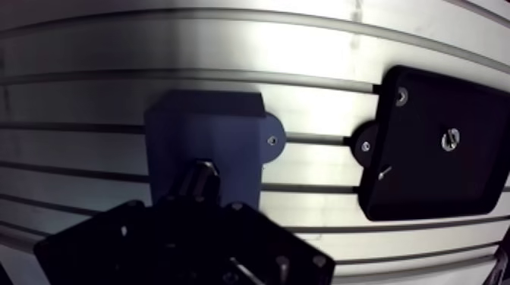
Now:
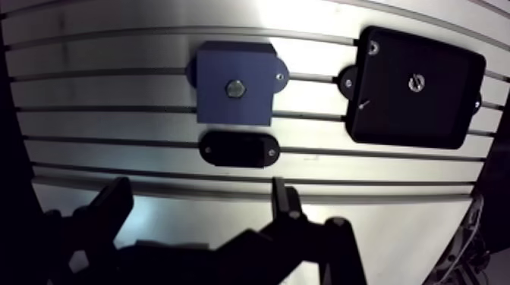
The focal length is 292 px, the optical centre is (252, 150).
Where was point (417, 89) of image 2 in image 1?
[450, 147]
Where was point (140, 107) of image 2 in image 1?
[94, 172]
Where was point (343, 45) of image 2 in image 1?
[360, 94]
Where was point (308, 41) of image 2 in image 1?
[312, 89]
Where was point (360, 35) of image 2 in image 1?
[383, 79]
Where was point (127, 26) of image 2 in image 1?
[71, 67]
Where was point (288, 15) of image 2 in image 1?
[285, 52]
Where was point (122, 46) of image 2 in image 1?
[67, 94]
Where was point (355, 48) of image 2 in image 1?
[376, 97]
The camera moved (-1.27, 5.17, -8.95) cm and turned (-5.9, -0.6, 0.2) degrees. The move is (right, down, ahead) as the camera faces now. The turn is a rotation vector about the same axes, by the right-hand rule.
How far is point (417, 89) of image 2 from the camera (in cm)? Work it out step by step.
Match in image 1: (450, 147)
Lens distortion: too large to triangulate
Depth: about 33.0 cm
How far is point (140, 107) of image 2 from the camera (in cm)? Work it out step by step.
Match in image 1: (94, 172)
Lens distortion: too large to triangulate
Depth: about 35.9 cm
